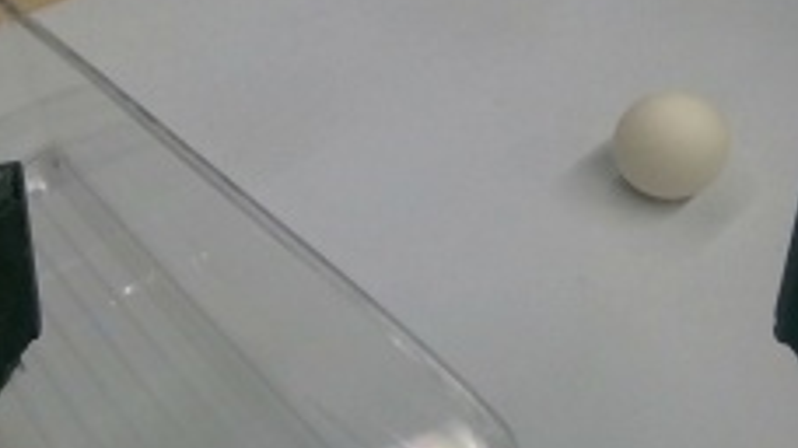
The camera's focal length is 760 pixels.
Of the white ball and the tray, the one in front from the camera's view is the tray.
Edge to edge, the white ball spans 4.0 cm.
